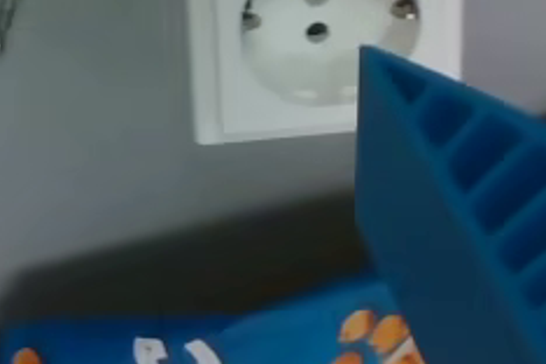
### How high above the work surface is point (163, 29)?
It's 0.0 cm up.

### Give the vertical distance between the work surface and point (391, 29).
Its height is 4.1 cm.

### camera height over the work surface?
It's 33.5 cm up.

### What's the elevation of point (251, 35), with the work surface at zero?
It's 4.4 cm up.

